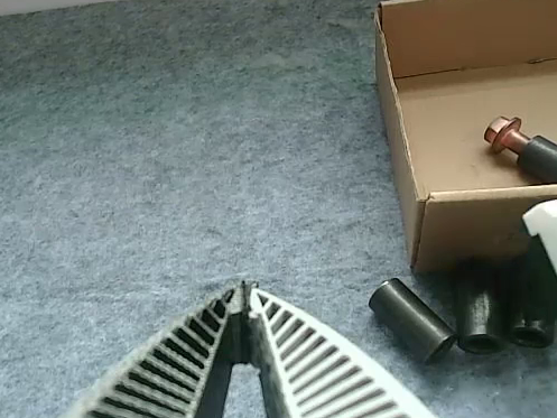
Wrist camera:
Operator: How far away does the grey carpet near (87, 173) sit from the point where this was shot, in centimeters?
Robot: 31.1 cm
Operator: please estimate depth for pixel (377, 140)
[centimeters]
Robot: 29.2 cm
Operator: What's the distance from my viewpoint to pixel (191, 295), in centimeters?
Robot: 24.3 cm
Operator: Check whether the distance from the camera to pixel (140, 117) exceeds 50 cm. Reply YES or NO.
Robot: NO
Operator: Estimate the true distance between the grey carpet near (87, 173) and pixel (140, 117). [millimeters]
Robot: 54 mm
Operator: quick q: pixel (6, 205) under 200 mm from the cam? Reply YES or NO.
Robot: NO
